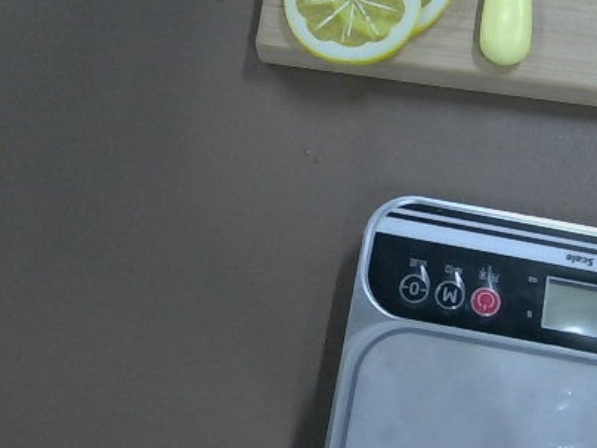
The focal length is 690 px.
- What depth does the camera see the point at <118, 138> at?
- about 318 millimeters
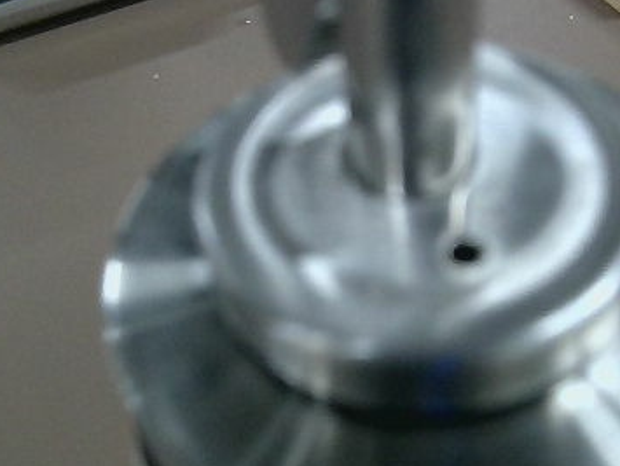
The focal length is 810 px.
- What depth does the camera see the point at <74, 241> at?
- about 295 millimeters
